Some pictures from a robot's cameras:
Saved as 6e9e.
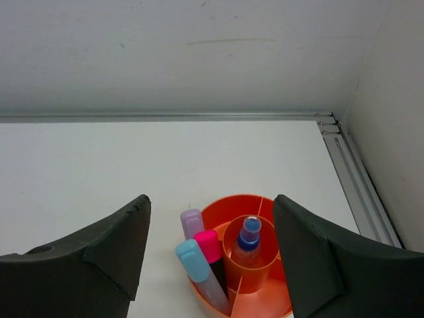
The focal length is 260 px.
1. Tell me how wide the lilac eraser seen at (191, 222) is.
0.9 inches.
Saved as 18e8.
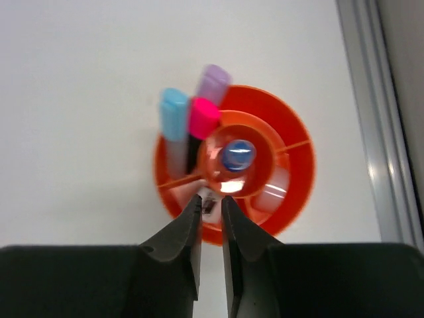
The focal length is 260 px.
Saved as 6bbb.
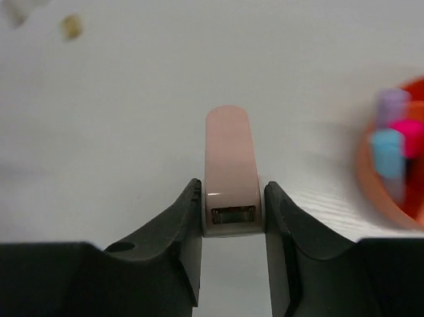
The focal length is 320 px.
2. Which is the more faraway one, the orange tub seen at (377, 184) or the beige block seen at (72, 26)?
The beige block.
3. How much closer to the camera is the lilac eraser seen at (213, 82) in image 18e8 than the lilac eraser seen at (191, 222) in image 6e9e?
2.8 inches.
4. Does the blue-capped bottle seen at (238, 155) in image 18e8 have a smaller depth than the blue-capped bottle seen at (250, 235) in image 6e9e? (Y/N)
Y.
